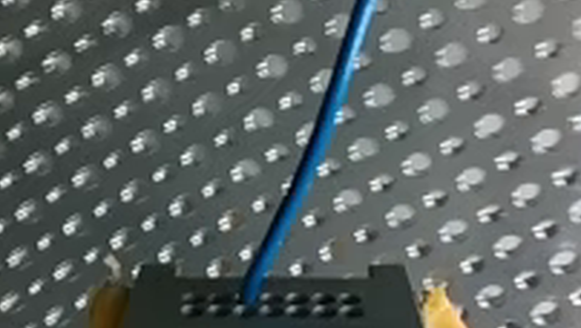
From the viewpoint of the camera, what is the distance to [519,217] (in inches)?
12.31

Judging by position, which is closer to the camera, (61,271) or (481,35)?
(481,35)

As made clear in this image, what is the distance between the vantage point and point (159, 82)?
1.056ft

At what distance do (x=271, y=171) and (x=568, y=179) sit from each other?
10.6cm

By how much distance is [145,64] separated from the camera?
0.321m

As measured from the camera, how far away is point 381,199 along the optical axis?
1.044 feet

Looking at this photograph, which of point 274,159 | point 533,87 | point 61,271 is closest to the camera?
point 533,87

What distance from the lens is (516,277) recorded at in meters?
0.317

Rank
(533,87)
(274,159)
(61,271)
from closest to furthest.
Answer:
(533,87)
(274,159)
(61,271)

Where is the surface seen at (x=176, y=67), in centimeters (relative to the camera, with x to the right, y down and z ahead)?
(-4.2, -3.5, 31.9)

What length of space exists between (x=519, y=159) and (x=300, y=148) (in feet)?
0.255

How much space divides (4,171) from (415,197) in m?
0.160

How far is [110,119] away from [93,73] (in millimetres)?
18

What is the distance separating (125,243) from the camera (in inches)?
13.29

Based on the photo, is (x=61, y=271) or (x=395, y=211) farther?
(x=61, y=271)

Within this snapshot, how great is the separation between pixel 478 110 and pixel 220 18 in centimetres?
9.7

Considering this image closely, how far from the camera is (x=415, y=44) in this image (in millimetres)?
305

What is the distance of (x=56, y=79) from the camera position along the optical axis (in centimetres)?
32.6

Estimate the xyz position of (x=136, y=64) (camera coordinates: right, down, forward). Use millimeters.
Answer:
(-57, -37, 322)

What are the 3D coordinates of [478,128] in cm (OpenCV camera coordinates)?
(6.6, -1.3, 30.9)

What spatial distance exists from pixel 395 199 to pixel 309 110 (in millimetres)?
45

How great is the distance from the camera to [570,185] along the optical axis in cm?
30.8

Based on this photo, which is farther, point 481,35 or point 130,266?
point 130,266
